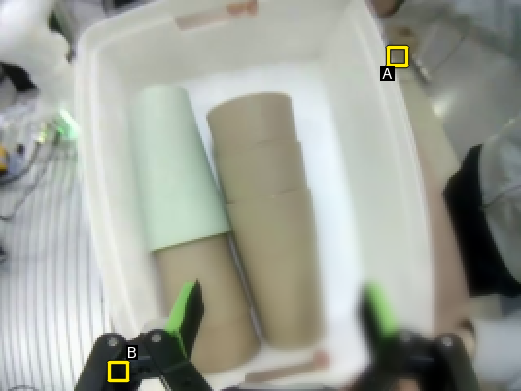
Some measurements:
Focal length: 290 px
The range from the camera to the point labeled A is 194.9cm.
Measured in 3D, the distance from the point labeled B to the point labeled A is 252.1cm.
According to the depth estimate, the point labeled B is 8.1cm from the camera.
